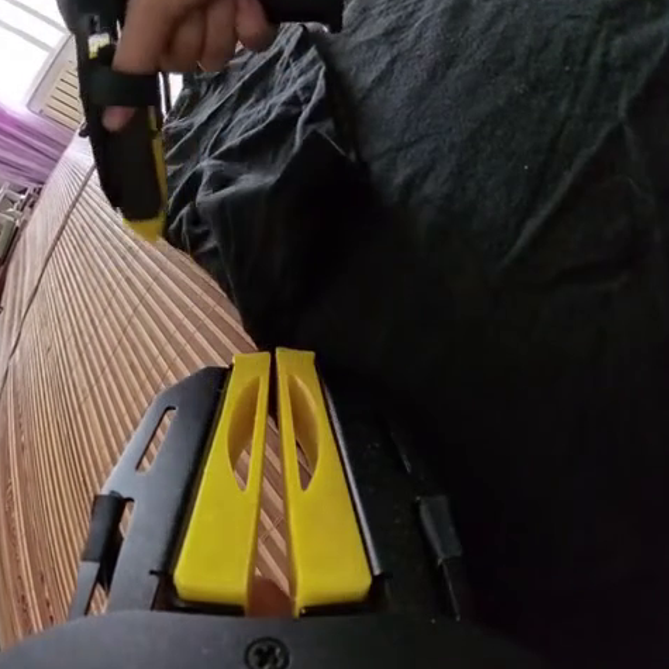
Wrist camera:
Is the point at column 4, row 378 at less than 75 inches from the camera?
Yes

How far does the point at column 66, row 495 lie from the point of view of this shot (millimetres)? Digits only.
373

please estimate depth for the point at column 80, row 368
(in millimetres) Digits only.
442

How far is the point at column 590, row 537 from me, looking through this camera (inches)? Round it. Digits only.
5

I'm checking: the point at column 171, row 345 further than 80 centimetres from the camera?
No

